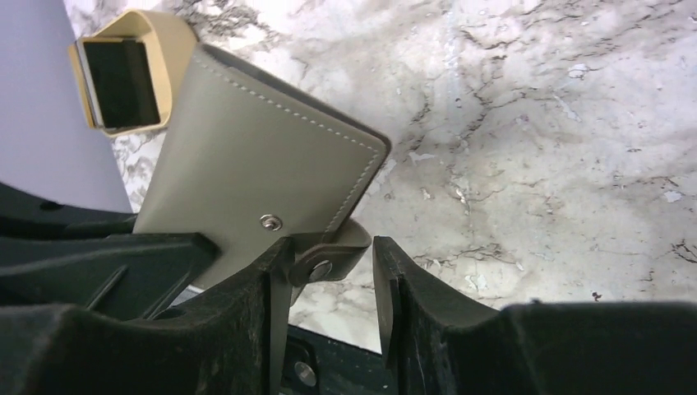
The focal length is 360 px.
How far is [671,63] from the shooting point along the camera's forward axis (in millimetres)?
153

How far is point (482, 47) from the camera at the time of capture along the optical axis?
194 millimetres

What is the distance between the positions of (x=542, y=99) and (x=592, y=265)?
0.10m

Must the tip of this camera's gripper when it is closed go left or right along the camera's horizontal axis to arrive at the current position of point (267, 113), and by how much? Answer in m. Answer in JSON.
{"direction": "left", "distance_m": 0.020}

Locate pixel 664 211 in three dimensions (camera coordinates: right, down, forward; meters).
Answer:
(0.151, 0.005, 0.170)

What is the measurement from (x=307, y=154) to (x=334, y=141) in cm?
1.0

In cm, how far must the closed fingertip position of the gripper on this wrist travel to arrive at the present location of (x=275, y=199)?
3.2

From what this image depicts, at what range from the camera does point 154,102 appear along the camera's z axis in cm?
39.7

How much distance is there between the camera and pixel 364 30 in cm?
23.2

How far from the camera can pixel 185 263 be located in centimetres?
14.8

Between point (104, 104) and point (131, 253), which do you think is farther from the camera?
point (104, 104)

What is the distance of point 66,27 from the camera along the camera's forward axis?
499mm

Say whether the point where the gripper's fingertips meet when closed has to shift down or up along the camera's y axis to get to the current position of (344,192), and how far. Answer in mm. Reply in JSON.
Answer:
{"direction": "up", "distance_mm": 21}

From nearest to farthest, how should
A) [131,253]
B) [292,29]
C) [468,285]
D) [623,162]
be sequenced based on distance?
1. [131,253]
2. [623,162]
3. [468,285]
4. [292,29]

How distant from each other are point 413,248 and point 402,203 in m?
0.03

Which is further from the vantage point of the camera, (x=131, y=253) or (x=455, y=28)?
(x=455, y=28)

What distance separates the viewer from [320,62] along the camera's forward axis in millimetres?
259

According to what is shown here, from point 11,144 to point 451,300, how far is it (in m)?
0.61

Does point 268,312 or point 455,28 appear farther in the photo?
point 455,28

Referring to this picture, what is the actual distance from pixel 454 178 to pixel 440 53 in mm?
76

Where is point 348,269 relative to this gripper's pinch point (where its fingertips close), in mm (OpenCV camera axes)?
(6, 11, 0)

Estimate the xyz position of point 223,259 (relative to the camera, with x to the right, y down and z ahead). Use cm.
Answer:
(-5.5, 2.6, 15.4)

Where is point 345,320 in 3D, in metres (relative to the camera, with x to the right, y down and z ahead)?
(-0.005, 0.112, 0.330)

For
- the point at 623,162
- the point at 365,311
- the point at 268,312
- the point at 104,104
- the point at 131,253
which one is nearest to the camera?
the point at 268,312

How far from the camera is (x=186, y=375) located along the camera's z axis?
0.05m

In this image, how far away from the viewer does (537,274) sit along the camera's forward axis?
0.705 feet

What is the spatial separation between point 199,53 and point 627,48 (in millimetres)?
182
